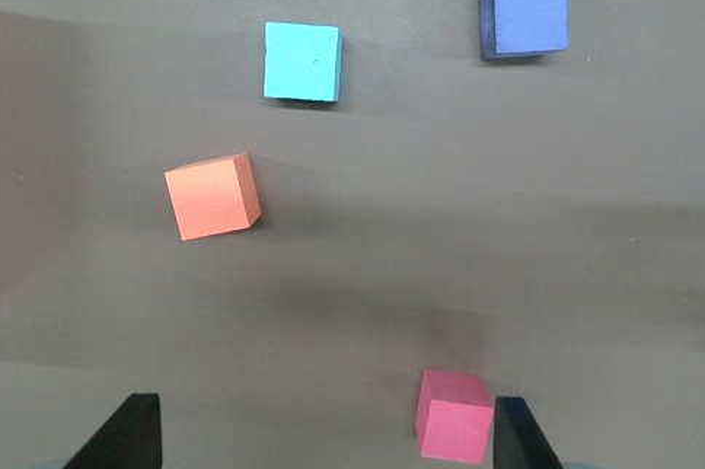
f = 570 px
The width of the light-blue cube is 2.3 in.
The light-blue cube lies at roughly 17.8 in from the camera.
